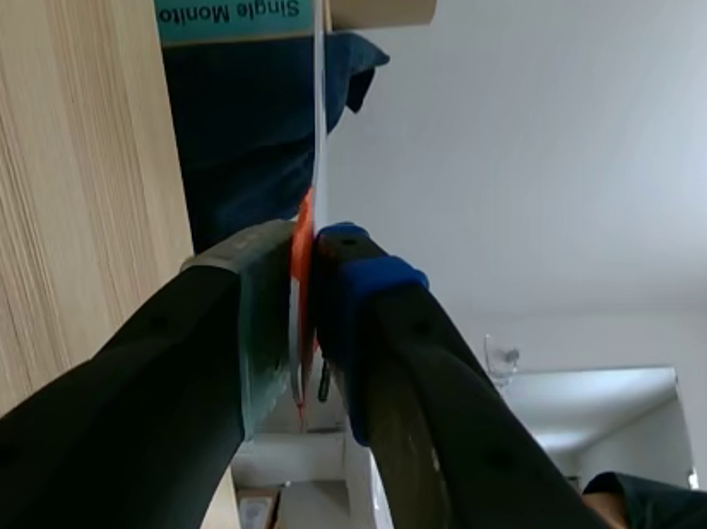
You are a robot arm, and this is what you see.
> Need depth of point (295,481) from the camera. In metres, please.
2.55 meters.
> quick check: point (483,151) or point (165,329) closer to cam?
Point (165,329).
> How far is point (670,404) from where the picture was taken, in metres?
2.58 meters.
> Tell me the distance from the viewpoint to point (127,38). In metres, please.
0.42 meters.
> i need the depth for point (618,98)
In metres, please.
1.44 meters.
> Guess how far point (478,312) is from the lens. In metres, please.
2.65 meters.
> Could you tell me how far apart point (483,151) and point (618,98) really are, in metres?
0.34 meters.
